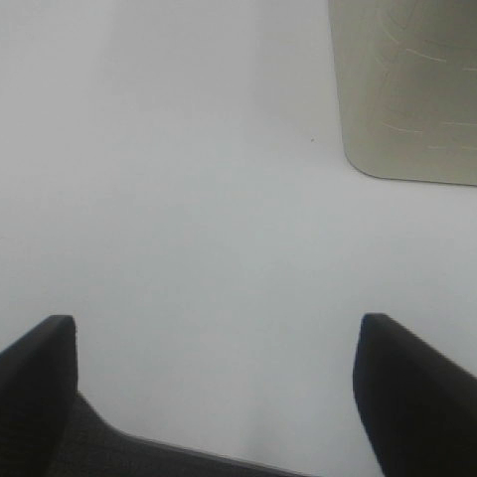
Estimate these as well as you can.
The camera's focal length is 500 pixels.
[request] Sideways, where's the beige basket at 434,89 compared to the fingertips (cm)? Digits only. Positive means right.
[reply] 14.8
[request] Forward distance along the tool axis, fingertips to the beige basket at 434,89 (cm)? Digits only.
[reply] 23.2
